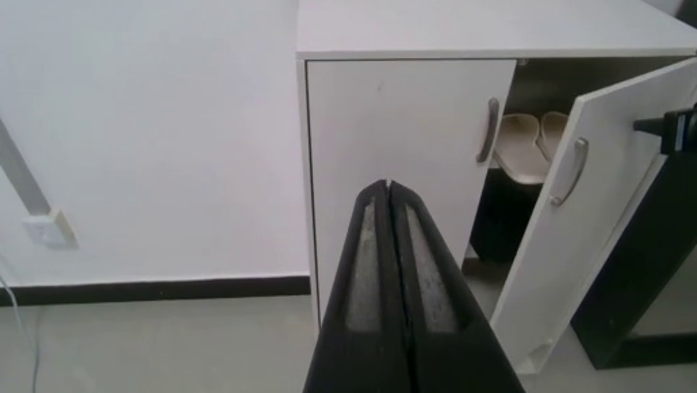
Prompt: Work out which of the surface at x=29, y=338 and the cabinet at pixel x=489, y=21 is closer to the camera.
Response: the cabinet at pixel x=489, y=21

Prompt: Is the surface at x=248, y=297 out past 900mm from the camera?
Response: yes

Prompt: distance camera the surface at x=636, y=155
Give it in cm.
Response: roughly 68.2cm

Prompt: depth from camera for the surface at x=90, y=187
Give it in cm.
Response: roughly 106.7cm

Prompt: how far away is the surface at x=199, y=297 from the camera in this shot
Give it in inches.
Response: roughly 52.2in

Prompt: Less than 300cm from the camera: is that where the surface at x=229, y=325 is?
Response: yes

